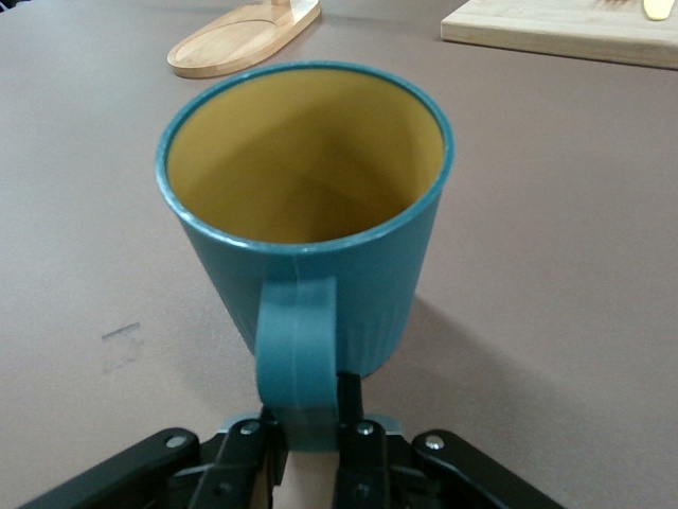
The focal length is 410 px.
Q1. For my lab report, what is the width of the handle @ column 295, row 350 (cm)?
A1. Close to 1.7 centimetres.

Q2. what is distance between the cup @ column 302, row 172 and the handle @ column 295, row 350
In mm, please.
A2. It's about 88 millimetres.

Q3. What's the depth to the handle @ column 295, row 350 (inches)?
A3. That's 3.5 inches.

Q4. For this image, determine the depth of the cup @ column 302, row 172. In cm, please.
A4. It's about 15.9 centimetres away.

